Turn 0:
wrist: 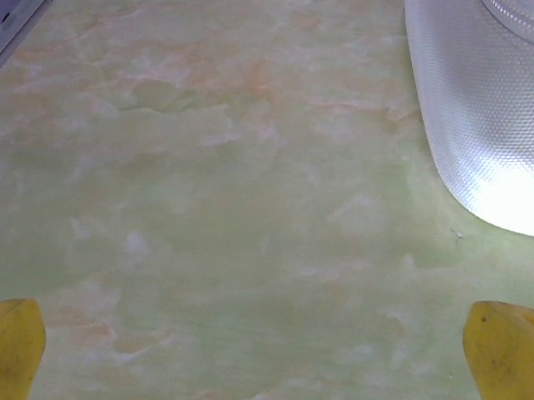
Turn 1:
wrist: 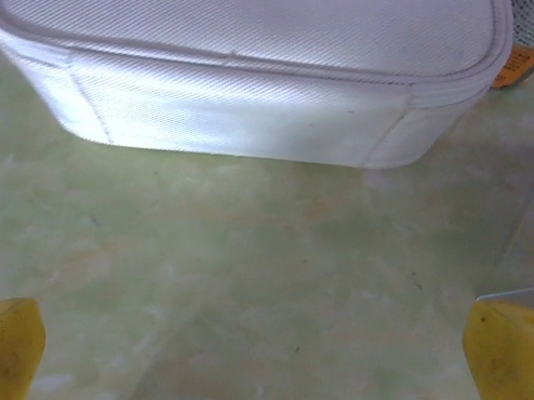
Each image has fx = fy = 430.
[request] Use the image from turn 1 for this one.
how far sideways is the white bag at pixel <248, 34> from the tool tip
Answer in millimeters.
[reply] 3 mm left
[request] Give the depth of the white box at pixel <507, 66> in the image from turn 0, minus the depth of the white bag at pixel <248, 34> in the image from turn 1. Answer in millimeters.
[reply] -57 mm
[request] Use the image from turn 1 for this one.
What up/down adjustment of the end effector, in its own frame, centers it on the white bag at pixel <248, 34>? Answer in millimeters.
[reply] 29 mm up
